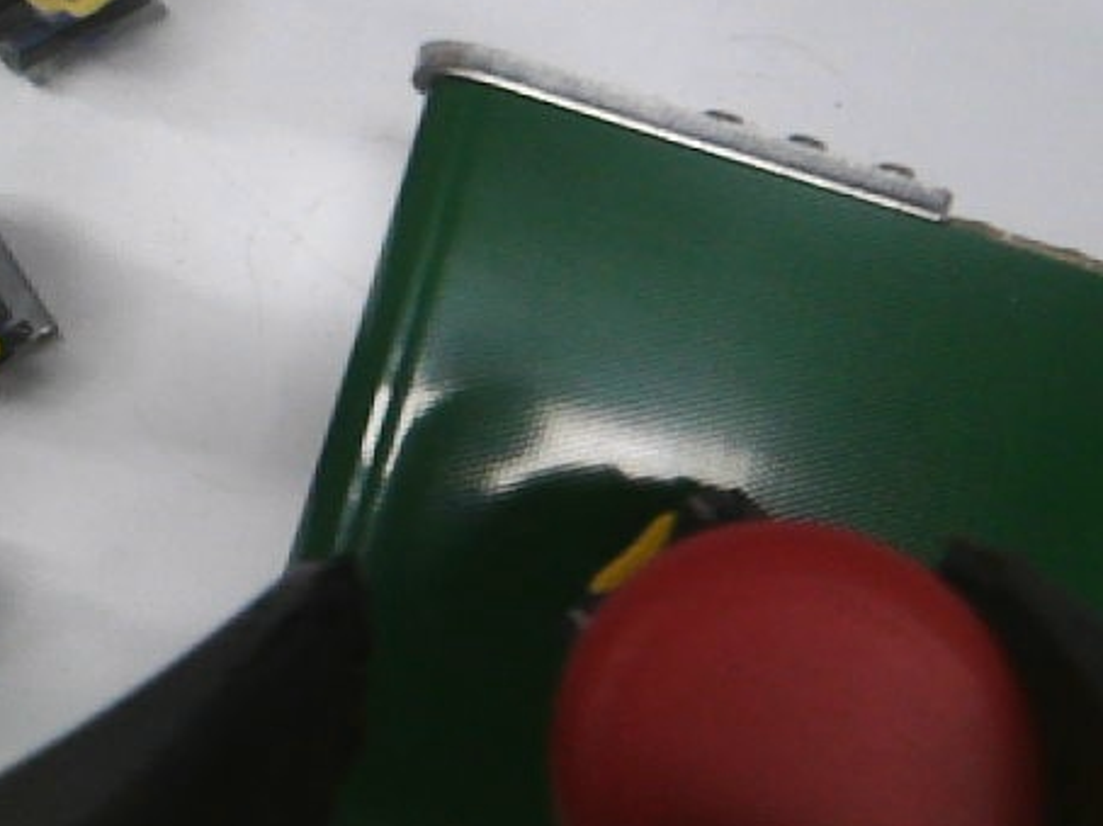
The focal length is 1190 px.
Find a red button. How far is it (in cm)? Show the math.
Pixel: (798, 749)
Opposite edges: (552, 760), (1036, 760)
Apparent span = 1036 - 552 = 484 px
True span ≈ 4.0 cm
Distance = focal length · true span / apparent span = 1190 · 4.0 / 484 = 9.8 cm
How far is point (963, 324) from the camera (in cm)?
18.1
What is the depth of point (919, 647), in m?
0.097
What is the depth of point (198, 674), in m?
0.095
